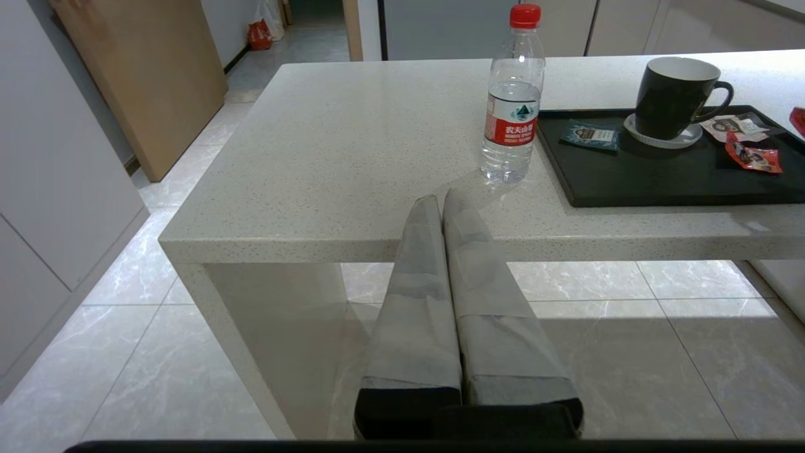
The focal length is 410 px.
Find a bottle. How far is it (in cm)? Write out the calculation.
Position in the image: (513, 95)
Edge pixels: (487, 91), (540, 98)
Apparent size = √((540 − 487)² + (98 − 91)²) = 53 px
Physical size ≈ 6.1 cm
Distance from the camera = focal length × physical size ÷ apparent size = 410 × 6.1 ÷ 53 = 47.2 cm
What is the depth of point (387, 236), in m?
0.474
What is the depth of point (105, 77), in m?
1.775
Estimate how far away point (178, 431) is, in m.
1.172
